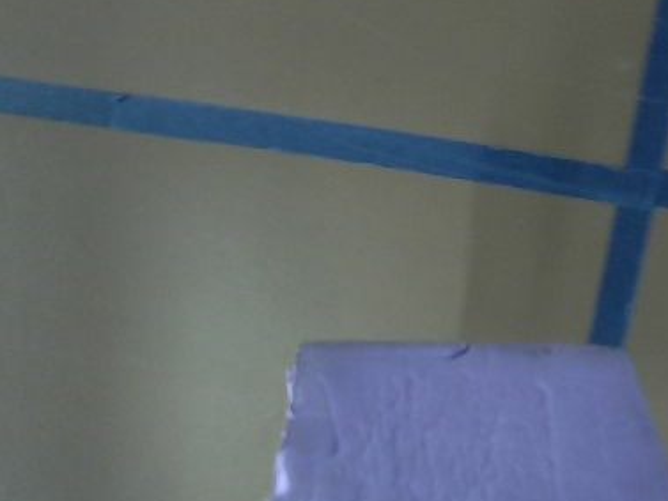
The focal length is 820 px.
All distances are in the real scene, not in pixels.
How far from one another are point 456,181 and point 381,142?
22 mm

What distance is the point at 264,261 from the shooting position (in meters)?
0.23

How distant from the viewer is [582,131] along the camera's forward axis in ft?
0.69

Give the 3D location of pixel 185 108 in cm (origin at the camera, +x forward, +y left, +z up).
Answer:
(22.6, 3.9, 3.8)

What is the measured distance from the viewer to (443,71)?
0.698ft

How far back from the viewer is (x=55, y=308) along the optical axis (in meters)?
0.25

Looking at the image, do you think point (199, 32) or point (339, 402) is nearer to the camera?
point (339, 402)

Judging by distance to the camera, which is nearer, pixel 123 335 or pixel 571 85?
pixel 571 85

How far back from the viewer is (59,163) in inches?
9.27

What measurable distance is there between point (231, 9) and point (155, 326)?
0.298 feet

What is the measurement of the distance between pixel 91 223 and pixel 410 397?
13.1 centimetres

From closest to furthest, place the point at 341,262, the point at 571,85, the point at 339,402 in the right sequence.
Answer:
1. the point at 339,402
2. the point at 571,85
3. the point at 341,262

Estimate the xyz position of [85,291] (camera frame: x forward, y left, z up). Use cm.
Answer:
(24.3, 7.1, -1.2)

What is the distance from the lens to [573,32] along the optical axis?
20.5 centimetres

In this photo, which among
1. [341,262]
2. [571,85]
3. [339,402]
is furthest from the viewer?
[341,262]

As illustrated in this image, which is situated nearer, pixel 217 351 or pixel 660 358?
pixel 660 358

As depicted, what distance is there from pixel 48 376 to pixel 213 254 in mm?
66

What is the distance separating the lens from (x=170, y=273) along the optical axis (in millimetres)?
237

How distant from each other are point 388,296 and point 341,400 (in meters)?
0.09

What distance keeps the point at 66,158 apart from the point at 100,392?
0.227 feet

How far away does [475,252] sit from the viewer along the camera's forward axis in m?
0.22

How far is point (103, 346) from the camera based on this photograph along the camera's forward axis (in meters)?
0.25

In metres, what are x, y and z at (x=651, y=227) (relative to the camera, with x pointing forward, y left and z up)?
(0.211, -0.084, 0.006)
